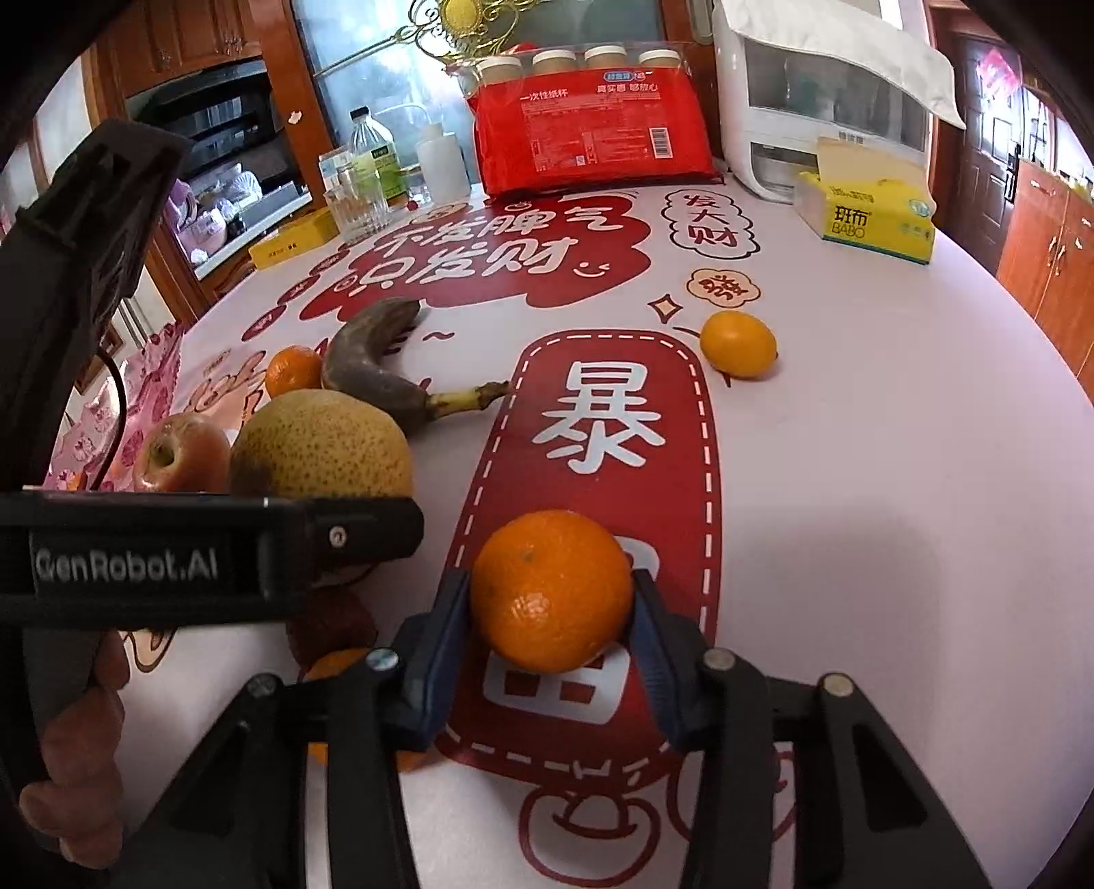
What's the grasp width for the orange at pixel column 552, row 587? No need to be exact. 4 centimeters.
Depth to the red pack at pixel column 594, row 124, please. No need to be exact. 35 centimeters.
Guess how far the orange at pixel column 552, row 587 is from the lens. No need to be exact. 10 centimeters.
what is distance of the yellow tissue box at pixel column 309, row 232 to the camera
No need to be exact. 50 centimeters.
